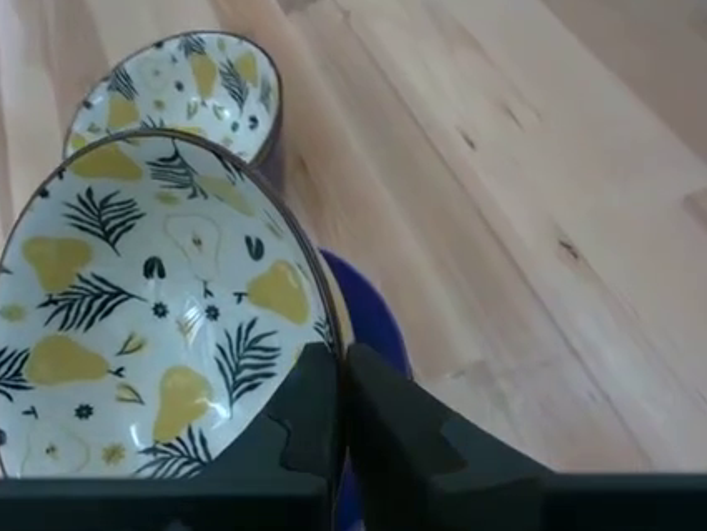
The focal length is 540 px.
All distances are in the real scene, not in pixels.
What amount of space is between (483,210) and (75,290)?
0.198m

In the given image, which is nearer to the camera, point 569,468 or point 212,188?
point 212,188

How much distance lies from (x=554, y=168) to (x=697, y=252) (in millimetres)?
71

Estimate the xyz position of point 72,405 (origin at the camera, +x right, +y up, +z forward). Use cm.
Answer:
(-8.1, -4.0, 14.6)

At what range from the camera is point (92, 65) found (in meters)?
0.388

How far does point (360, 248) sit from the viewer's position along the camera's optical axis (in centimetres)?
28.0

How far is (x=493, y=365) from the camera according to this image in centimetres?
24.4

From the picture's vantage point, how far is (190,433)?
5.61 inches

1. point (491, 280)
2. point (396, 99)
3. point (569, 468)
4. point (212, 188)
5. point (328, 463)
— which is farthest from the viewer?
point (396, 99)

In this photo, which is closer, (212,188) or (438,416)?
(438,416)

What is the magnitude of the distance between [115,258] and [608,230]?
21.7cm

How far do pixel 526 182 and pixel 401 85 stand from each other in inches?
3.77

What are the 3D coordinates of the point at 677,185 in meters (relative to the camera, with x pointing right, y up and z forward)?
(0.147, 0.037, 0.266)

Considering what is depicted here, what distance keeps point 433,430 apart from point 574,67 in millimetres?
288

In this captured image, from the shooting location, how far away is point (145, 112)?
30.6 centimetres

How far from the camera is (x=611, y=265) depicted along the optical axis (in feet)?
0.836

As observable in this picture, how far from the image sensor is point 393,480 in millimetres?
72

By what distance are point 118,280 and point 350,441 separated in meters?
0.088

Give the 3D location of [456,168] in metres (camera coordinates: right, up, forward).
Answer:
(0.053, 0.050, 0.292)

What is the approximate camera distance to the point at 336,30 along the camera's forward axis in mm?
354

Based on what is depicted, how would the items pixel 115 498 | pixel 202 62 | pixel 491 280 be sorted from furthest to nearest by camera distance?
1. pixel 202 62
2. pixel 491 280
3. pixel 115 498

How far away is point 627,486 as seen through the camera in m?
0.038
